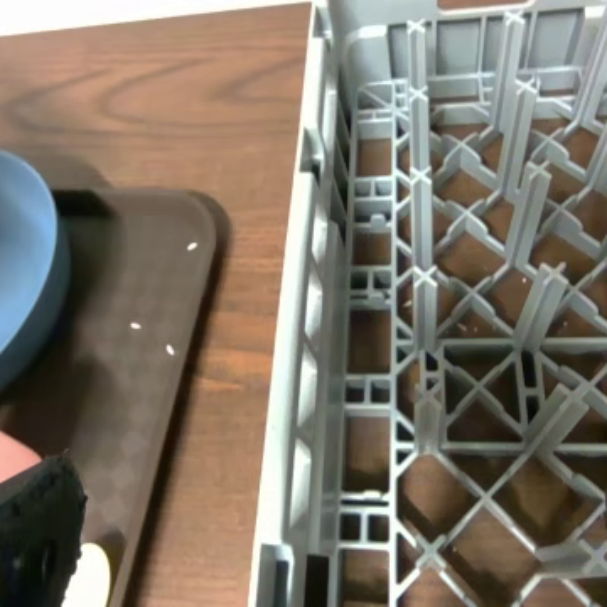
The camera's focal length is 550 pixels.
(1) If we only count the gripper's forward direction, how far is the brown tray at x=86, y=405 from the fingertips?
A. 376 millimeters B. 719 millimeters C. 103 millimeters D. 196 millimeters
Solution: D.
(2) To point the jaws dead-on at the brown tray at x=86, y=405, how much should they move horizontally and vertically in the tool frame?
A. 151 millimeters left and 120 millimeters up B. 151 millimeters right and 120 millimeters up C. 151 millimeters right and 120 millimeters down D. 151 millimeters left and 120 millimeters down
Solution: D.
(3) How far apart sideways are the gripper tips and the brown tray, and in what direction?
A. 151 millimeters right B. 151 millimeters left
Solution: B.
